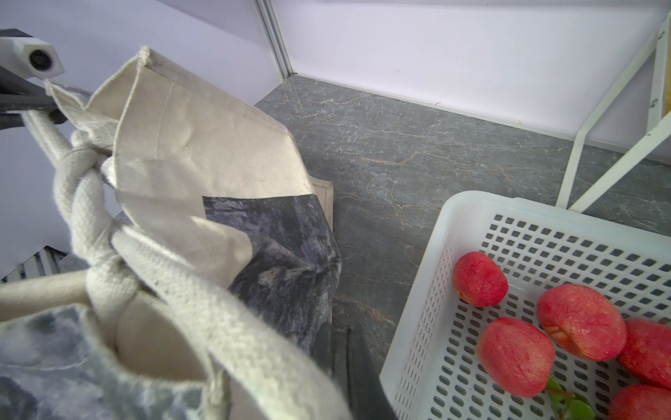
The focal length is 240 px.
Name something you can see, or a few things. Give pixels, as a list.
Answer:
- knot [91,217]

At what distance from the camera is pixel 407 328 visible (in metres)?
0.197

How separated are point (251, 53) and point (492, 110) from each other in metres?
0.649

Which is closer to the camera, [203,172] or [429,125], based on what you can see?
[203,172]

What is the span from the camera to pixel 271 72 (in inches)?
29.95

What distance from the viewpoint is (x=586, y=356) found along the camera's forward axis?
0.699 feet

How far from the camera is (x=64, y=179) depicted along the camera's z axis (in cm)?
11.6

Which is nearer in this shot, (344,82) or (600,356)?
(600,356)

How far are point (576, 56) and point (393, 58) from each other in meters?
0.312

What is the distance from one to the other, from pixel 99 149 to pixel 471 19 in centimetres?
52.9

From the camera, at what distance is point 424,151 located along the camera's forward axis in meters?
0.452

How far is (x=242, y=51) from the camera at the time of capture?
0.670 meters

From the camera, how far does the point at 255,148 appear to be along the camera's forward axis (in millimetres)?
228

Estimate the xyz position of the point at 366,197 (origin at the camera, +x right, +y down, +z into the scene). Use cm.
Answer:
(4.9, -0.7, 41.7)

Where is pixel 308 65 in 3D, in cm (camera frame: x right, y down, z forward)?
(-9.0, -38.5, 71.1)

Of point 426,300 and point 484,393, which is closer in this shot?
point 426,300

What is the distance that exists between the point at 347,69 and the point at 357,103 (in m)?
0.114

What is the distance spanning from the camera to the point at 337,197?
42.9 cm
